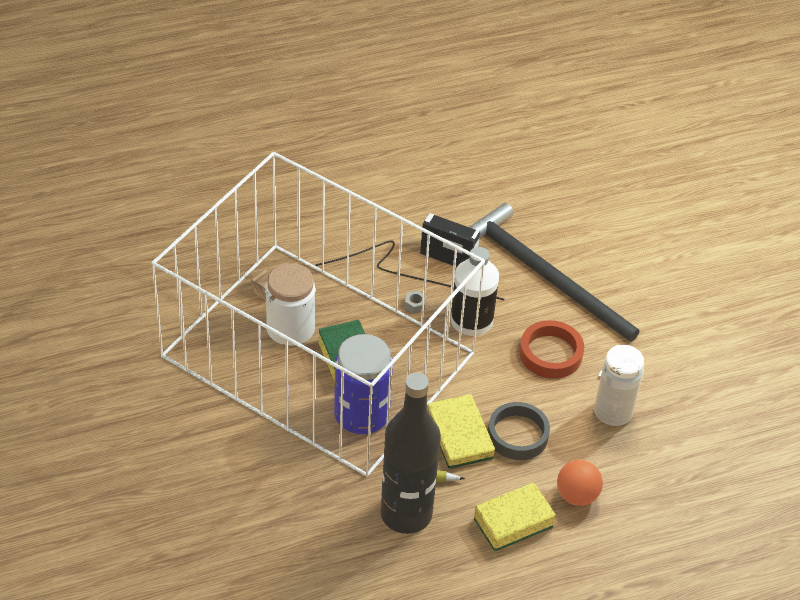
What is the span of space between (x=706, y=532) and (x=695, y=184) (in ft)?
2.40

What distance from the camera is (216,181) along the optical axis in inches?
110.58

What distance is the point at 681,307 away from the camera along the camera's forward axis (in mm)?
2661

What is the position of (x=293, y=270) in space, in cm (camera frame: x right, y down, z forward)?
(-16.4, -4.5, 251.6)

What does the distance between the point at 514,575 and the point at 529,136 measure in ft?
3.02

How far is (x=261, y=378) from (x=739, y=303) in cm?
81.1

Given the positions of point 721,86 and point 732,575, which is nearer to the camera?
point 732,575

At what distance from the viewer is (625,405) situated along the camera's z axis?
2.45 meters

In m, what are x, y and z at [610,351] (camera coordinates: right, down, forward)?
(0.312, 0.076, 2.419)

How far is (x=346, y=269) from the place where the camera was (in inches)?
103.50

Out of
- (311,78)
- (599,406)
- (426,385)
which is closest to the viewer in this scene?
(426,385)

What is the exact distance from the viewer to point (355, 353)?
2.38 metres

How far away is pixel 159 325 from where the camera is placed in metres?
2.49

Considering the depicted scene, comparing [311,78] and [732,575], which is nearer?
[732,575]

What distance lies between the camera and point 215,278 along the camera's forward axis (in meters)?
2.66

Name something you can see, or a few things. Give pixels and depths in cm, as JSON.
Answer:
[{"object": "bottle", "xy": [474, 294], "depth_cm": 252.7}]

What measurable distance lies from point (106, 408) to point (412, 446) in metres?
0.54

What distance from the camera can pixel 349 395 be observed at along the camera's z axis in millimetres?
2392
